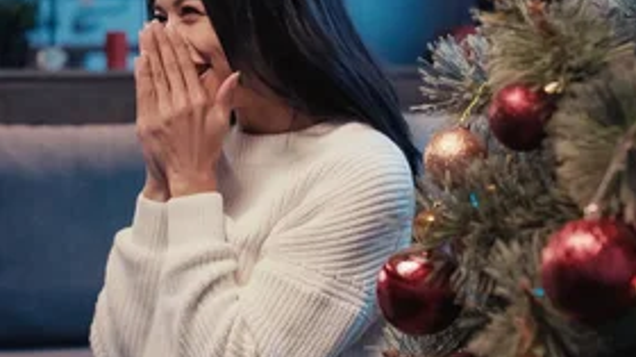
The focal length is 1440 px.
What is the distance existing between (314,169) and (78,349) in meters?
1.76

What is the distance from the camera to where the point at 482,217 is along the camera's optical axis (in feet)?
2.83

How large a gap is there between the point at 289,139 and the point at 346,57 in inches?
4.7

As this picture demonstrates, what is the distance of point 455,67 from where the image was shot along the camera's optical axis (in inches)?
43.4

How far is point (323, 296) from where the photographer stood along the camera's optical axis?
144 cm

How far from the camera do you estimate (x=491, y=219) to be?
0.86 m

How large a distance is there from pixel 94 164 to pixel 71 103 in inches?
15.0

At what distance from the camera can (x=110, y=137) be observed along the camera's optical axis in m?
3.32

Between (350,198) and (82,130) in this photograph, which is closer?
(350,198)

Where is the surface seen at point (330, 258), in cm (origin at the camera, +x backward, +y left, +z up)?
(-146, -1, -8)

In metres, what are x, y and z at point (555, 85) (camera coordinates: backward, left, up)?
(-0.82, -0.13, 0.05)

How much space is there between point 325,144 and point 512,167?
28.2 inches

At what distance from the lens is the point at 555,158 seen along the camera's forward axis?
0.84m

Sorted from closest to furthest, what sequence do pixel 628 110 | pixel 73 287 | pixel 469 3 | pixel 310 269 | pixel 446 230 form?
pixel 628 110
pixel 446 230
pixel 310 269
pixel 73 287
pixel 469 3

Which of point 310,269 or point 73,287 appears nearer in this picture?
point 310,269

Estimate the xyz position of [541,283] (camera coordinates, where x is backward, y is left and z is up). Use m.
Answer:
(-0.74, -0.11, -0.05)

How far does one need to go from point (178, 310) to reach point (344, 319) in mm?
170

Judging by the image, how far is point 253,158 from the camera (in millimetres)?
1666

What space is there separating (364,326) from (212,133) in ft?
0.92

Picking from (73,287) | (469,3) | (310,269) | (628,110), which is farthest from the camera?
(469,3)

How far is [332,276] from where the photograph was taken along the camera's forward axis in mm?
1452

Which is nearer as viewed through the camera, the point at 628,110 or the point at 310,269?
the point at 628,110

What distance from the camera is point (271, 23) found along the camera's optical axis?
1659mm
